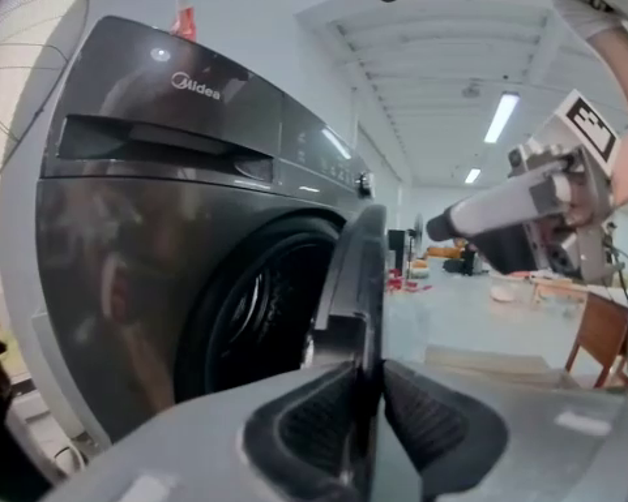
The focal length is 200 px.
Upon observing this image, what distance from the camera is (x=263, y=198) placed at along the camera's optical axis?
0.687 feet

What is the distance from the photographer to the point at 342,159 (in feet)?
1.098

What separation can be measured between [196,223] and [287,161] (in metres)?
0.128

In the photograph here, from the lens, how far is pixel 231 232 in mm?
186

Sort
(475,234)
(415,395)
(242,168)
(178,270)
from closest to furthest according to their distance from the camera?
1. (415,395)
2. (475,234)
3. (178,270)
4. (242,168)

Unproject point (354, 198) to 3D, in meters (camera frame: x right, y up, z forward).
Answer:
(0.077, 0.104, 0.378)

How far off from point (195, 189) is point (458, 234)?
0.201 m

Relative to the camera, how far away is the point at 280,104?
0.213 meters

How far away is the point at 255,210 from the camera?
0.204 meters

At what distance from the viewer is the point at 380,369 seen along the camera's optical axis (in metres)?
0.095

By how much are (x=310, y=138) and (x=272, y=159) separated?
0.082 meters

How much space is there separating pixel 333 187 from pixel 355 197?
0.084m

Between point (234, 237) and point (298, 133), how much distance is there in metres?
0.157

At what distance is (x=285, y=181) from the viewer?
0.761 feet

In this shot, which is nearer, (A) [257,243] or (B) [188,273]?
(B) [188,273]

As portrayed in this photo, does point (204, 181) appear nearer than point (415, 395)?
No

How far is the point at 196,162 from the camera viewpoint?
15.5 centimetres

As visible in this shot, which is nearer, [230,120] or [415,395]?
[415,395]

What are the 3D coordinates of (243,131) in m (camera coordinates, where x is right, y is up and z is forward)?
(-0.073, 0.118, 0.184)

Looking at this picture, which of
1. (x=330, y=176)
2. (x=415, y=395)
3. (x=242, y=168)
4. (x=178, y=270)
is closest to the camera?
(x=415, y=395)

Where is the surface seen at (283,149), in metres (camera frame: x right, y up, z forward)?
(-0.039, 0.120, 0.226)

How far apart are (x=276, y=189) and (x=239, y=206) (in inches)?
1.97

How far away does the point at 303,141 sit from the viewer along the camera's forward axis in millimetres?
251
